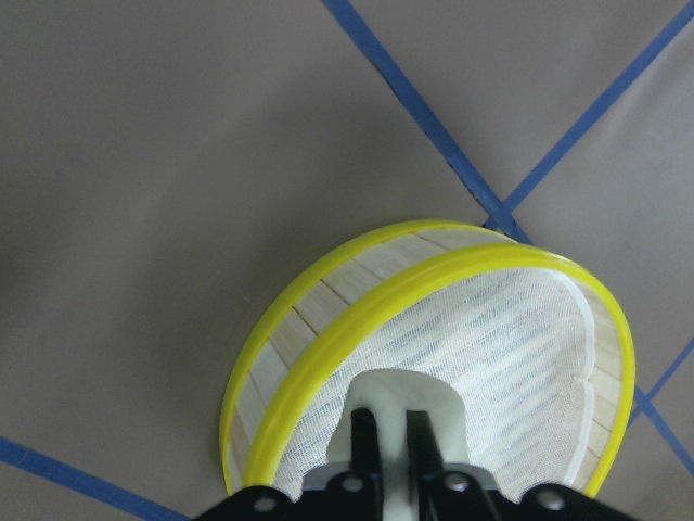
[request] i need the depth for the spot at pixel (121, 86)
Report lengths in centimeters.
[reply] Roughly 19.2 centimeters.
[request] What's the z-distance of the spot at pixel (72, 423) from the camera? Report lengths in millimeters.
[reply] About 221 millimeters.
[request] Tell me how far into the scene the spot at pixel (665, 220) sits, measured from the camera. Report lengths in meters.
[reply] It's 0.345 meters away.
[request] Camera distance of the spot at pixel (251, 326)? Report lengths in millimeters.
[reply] 243 millimeters or so.
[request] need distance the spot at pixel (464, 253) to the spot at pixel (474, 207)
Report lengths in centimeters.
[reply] About 7.4 centimeters.
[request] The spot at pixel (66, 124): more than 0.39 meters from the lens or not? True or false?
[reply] false
